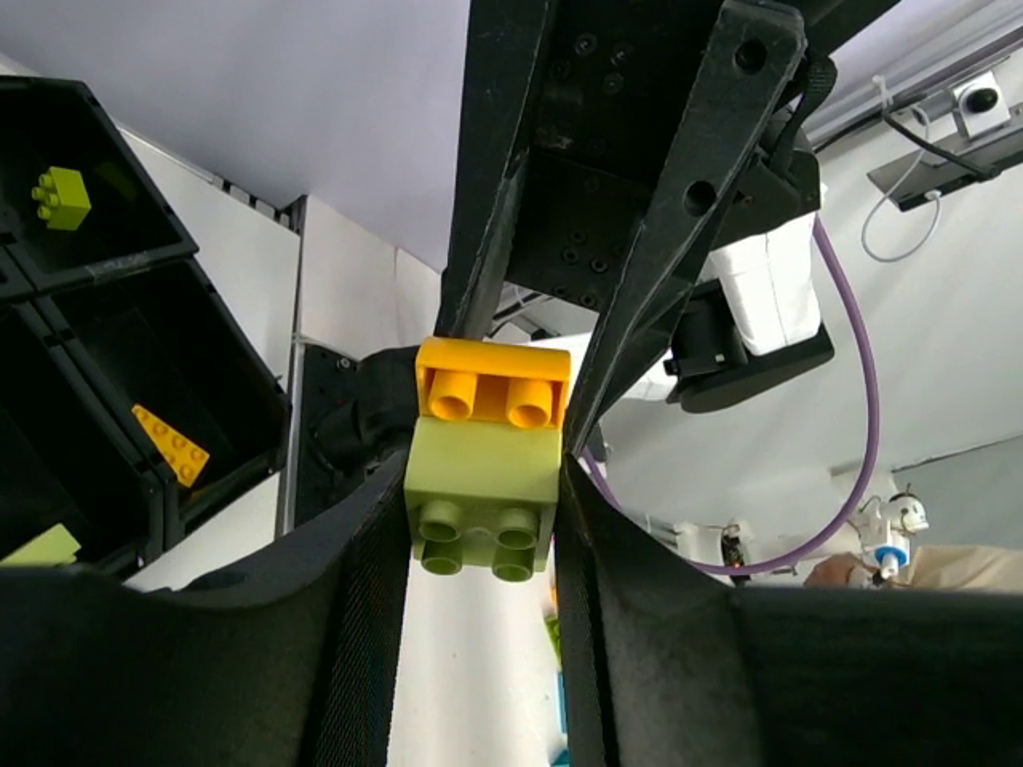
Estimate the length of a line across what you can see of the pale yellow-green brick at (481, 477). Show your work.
Physical size ~ 3.3 cm
Edge pixels: (473, 565), (487, 423)
Apparent size = sqrt((487 - 473)**2 + (565 - 423)**2) = 143 px
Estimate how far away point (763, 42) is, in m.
0.141
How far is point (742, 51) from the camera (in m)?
0.145
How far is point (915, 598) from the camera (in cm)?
3.4
